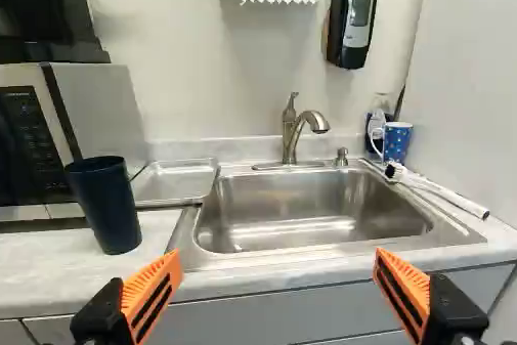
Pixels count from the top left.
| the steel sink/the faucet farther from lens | the steel sink |
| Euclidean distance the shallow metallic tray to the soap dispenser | 73.5 cm |
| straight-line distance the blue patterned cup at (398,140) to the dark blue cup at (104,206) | 83.3 cm |
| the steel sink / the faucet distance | 29.3 cm |
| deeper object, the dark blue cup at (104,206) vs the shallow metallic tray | the shallow metallic tray |
